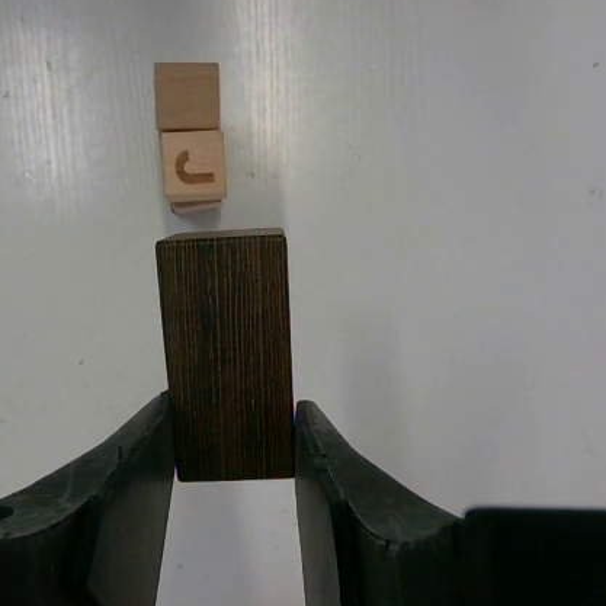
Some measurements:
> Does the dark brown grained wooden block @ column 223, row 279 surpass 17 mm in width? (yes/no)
yes
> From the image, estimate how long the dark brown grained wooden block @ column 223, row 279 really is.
~60 mm
